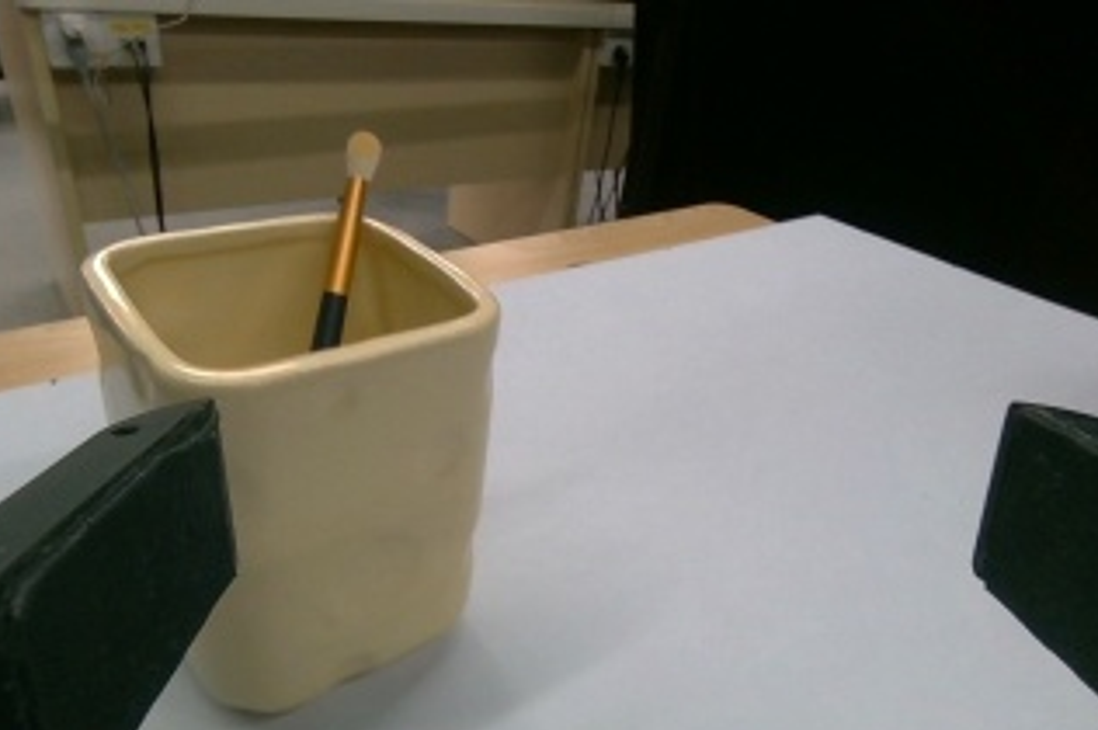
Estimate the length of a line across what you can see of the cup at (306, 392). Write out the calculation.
Actual size ~ 12.9 cm
Edge pixels: (277, 221), (356, 674)
Size in pixels = sqrt((356 - 277)**2 + (674 - 221)**2) = 460 px
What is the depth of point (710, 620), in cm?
25.6
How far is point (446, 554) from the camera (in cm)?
21.0
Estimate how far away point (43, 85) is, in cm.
125.1
